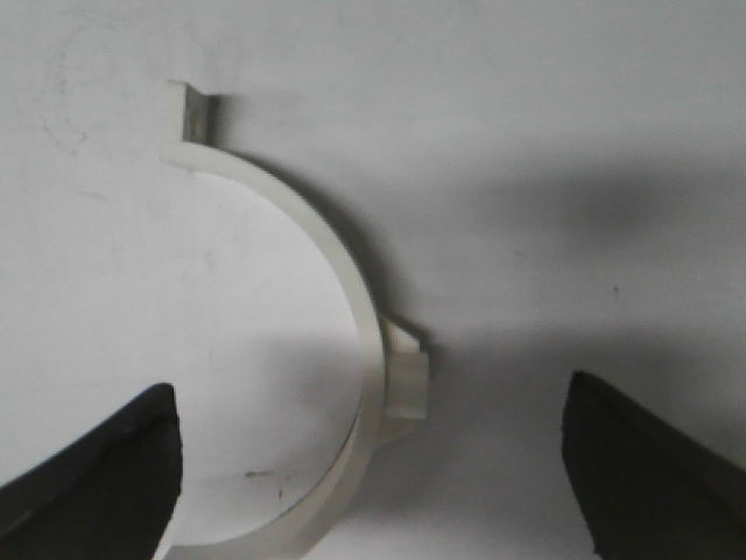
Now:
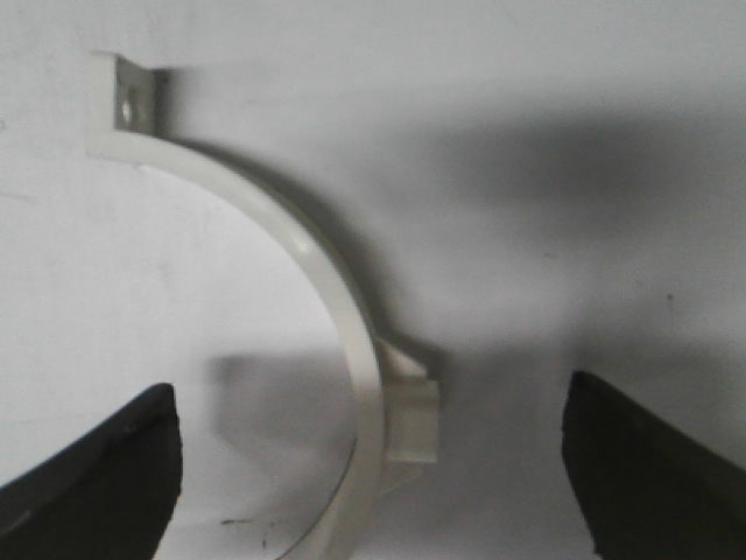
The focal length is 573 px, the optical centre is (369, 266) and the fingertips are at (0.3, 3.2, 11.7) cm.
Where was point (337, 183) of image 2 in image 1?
[351, 189]
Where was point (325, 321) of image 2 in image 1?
[339, 304]
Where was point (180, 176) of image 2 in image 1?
[231, 178]
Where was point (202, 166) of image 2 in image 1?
[249, 170]
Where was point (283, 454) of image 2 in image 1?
[300, 416]
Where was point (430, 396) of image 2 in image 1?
[422, 363]
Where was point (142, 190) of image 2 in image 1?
[194, 191]
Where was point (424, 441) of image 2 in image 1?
[416, 400]
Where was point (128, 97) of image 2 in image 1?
[191, 116]
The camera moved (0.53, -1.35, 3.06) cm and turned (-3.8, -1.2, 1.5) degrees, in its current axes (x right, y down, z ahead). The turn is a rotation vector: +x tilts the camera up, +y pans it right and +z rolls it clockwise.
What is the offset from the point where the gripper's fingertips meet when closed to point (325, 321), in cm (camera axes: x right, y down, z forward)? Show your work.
In image 1: (339, 304)
Lens distortion: small
Corrected for the turn = (339, 304) rotated by (3.8, 1.2, -1.5) degrees = (352, 267)
Shift in y = 267 - 321 = -54 px
Pixels from centre = 267 - 266 = 1 px
Depth = (focal length * move down - pixels from centre * move ahead) / shift = (573 * (-1.35) - 1 * 3.06) / (-54) = (-773.55 - 3.06) / (-54) = -776.61 / (-54) = 14.4 cm
Right of the camera = (x - centre x) * depth / focal length = (325 - 369) * 14.4 / 573 = -1.1 cm
Down from the camera = (y - centre y) * depth / focal length = (321 - 266) * 14.4 / 573 = 1.4 cm
From the fingertips = (right, down, depth) - fingertips = (-1.1, 1.4, 14.4) - (0.3, 3.2, 11.7) = (-1.4, -1.8, 2.7) cm
Between the fingers? no
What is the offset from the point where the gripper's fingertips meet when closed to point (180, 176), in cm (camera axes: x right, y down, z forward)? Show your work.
In image 1: (231, 178)
Lens distortion: small
Corrected for the turn = (231, 178) rotated by (3.8, 1.2, -1.5) degrees = (239, 143)
Shift in x = 239 - 180 = 59 px
Pixels from centre = 239 - 369 = -130 px
Depth = (focal length * move right - pixels from centre * move ahead) / shift = (573 * 0.53 - (-130) * 3.06) / 59 = (303.69 - (-397.8)) / 59 = 701.49 / 59 = 11.9 cm
Right of the camera = (x - centre x) * depth / focal length = (180 - 369) * 11.9 / 573 = -3.9 cm
Down from the camera = (y - centre y) * depth / focal length = (176 - 266) * 11.9 / 573 = -1.9 cm
From the fingertips = (right, down, depth) - fingertips = (-3.9, -1.9, 11.9) - (0.3, 3.2, 11.7) = (-4.2, -5.1, 0.2) cm
Between the fingers? no
